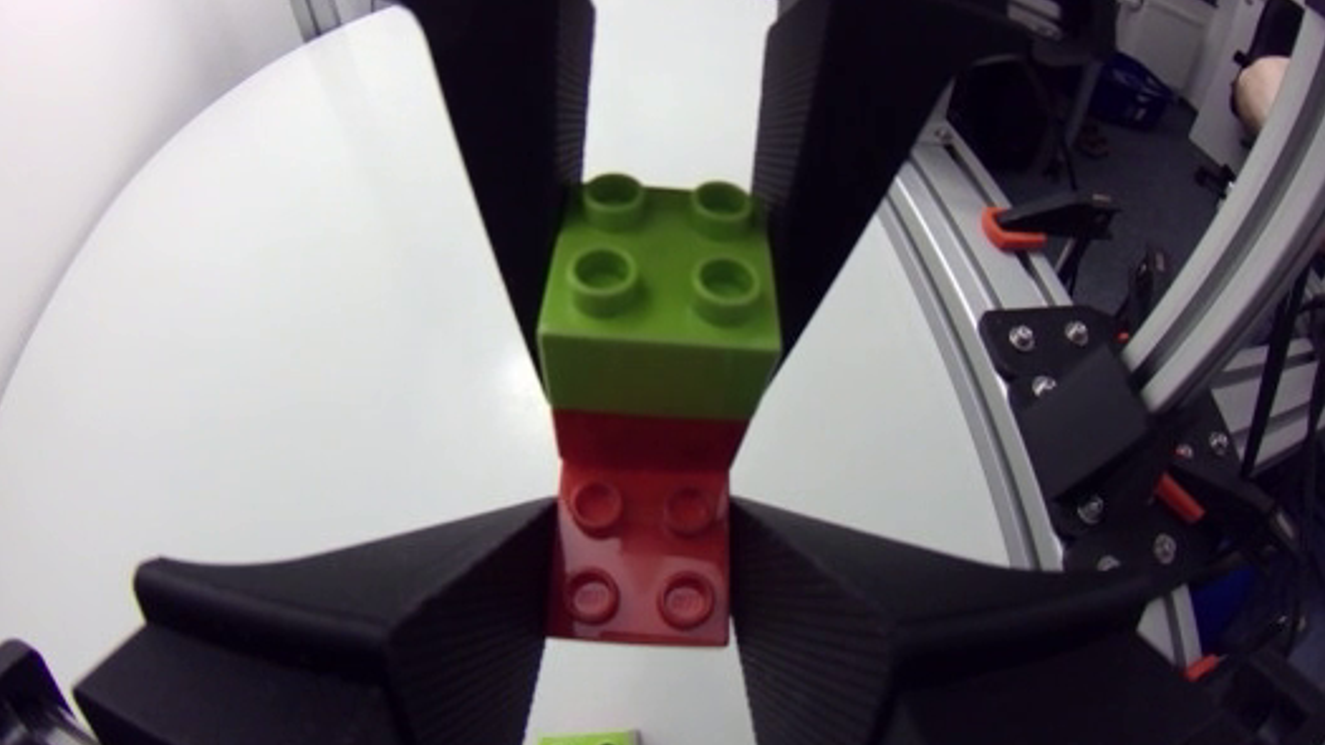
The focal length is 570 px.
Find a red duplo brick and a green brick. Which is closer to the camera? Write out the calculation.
Red duplo brick: at (644, 536), depth ~ 9.9 cm
Green brick: at (659, 332), depth ~ 7.2 cm
Compare the depths: 7.2 < 9.9
Closer: green brick
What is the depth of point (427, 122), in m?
0.470
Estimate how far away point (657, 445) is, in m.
0.095
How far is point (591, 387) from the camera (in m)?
0.080
